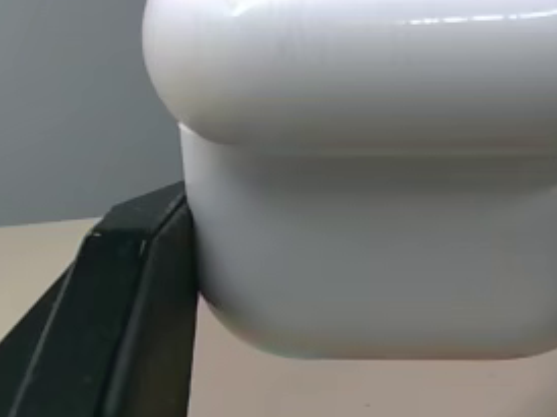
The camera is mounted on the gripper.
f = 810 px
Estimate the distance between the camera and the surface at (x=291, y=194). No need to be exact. Its depth is about 0.09 metres.
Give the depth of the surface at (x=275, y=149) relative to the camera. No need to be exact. The camera is 0.08 metres from the surface at (x=275, y=149).
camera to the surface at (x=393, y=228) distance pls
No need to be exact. About 0.09 metres from the camera.
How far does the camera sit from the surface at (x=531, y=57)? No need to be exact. Depth: 0.07 metres.
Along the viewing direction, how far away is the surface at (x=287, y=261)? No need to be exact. Estimated at 0.09 metres.
